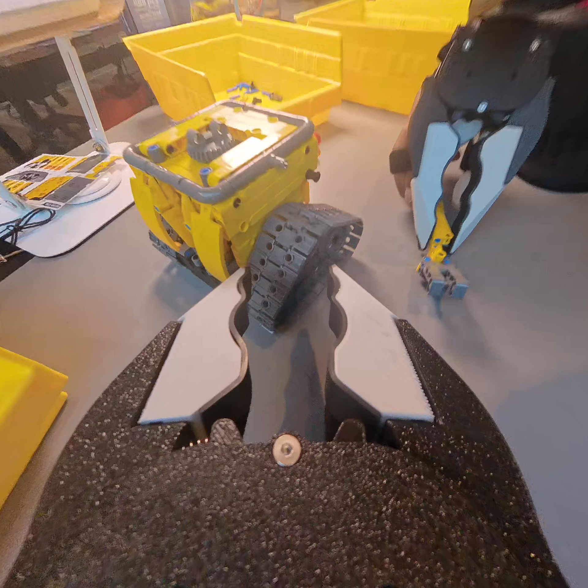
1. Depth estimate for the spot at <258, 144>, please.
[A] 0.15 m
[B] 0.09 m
A
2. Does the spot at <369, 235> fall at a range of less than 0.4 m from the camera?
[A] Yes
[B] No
A
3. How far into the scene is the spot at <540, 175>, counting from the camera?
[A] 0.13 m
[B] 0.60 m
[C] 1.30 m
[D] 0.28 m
D
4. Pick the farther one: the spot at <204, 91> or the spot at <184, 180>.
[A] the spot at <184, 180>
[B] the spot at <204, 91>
B
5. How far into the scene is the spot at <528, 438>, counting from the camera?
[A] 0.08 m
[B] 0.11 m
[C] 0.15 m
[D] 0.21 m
C
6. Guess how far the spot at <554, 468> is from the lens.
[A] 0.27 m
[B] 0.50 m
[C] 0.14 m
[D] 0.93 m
C
